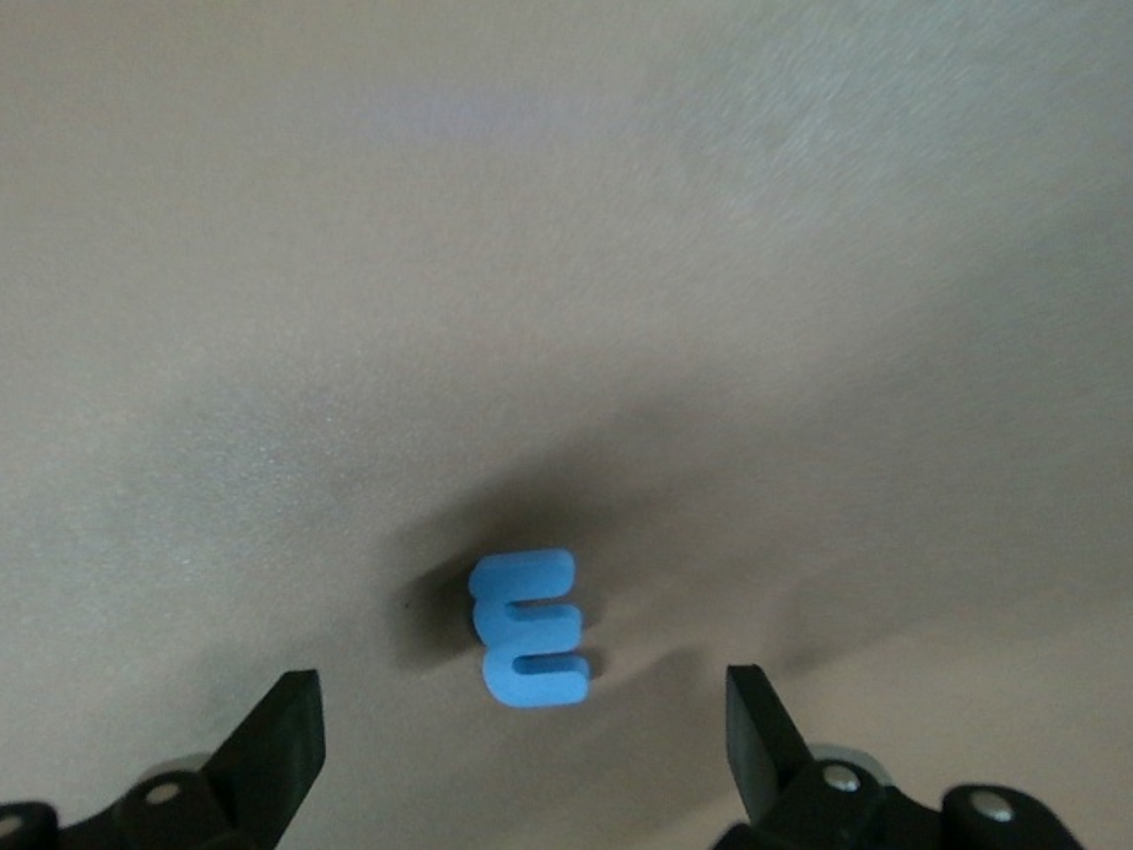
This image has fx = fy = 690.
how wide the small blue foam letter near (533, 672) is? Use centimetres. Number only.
2.3
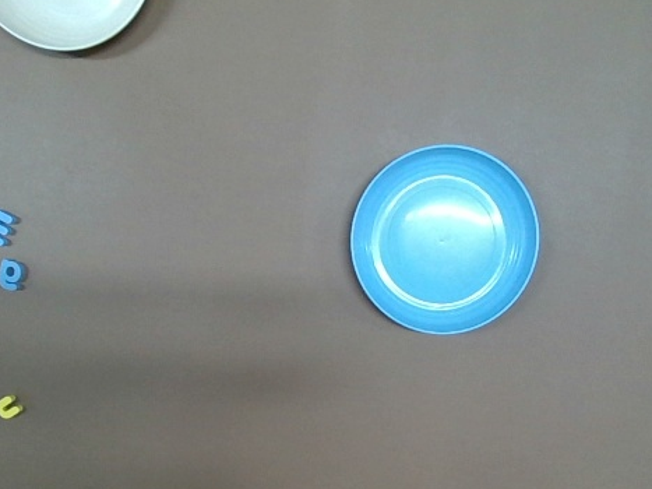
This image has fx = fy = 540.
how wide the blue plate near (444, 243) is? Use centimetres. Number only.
19.5
